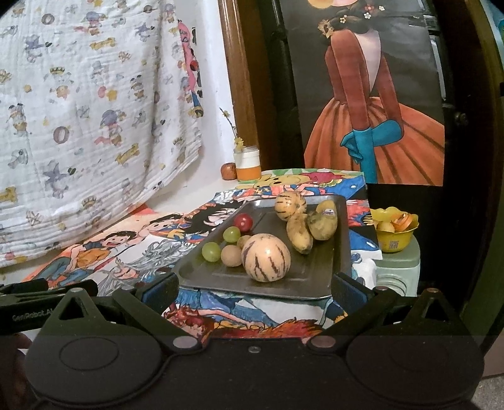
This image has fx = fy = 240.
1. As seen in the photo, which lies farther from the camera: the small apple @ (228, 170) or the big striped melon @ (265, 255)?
the small apple
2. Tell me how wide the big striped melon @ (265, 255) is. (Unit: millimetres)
49 millimetres
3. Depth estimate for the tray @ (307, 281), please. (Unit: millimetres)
229 millimetres
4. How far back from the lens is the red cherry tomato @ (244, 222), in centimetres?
36.2 centimetres
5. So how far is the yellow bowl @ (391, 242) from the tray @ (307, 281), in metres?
0.541 metres
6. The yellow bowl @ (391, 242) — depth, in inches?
24.8 inches
